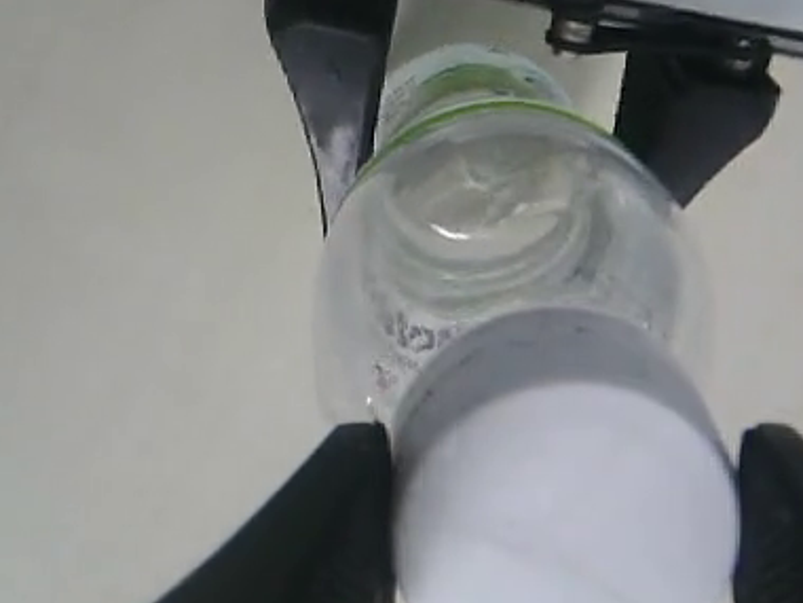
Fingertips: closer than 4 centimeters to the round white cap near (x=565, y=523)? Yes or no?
Yes

